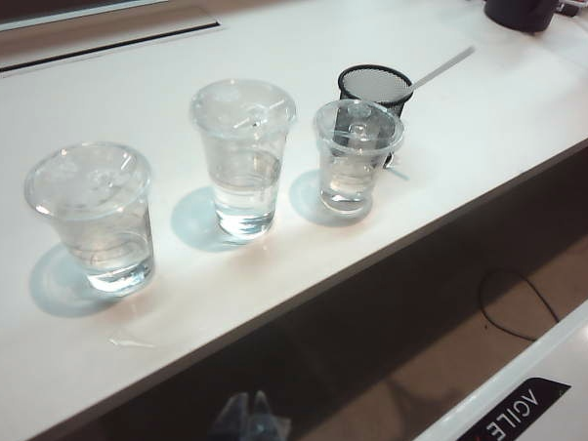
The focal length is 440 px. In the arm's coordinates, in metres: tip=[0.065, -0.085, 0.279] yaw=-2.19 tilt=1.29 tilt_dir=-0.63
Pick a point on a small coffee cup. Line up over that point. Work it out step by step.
Small coffee cup: pixel (357, 155)
Spot straight below the gripper: below the image
Error right in the image: about 0.075 m
Error up in the image: about 0.324 m
Image right, in the arm's axes = (cos(yaw), sin(yaw)) = (cos(-2.19), sin(-2.19)) = (-0.580, -0.814)
Image up, in the arm's axes = (-sin(yaw), cos(yaw)) = (0.814, -0.580)
Move = error right * image right + error up * image up = 0.075 * (-0.580, -0.814) + 0.324 * (0.814, -0.580) = (0.220, -0.249) m
Goal = tip + move = (0.065, -0.085) + (0.220, -0.249) = (0.285, -0.334) m
Length of the move = sqrt(0.220^2 + (-0.249)^2) = 0.332 m
Lined up to begin with (within 0.02 m)? 0.332 >= 0.02, so no
